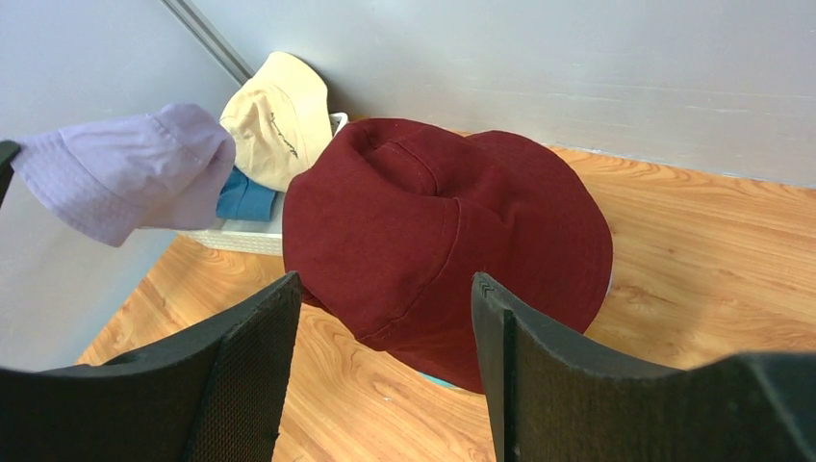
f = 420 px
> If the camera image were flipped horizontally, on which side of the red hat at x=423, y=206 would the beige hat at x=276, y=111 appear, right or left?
Right
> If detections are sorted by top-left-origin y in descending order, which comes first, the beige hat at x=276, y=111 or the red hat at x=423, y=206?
The red hat
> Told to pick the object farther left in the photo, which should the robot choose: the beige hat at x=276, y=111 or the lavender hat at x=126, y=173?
The lavender hat
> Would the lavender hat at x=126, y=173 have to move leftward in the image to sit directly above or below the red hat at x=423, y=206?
No
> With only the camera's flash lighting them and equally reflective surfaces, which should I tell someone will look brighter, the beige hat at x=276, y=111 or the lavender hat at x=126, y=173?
The lavender hat
